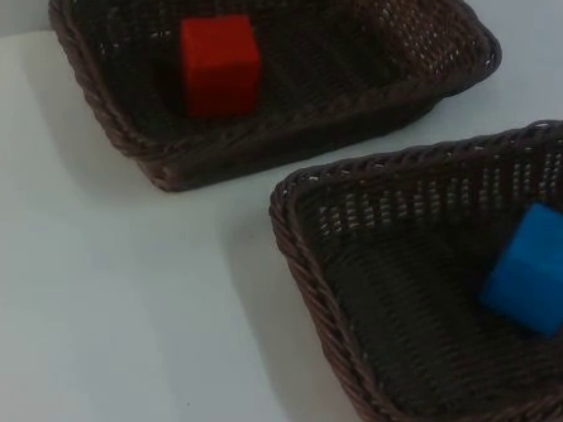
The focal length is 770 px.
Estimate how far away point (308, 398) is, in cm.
46.9
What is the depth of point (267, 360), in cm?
48.3
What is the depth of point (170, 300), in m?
0.51
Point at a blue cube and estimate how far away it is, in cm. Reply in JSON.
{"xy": [533, 271], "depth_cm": 45.4}
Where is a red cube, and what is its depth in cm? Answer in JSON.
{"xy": [219, 63], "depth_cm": 53.1}
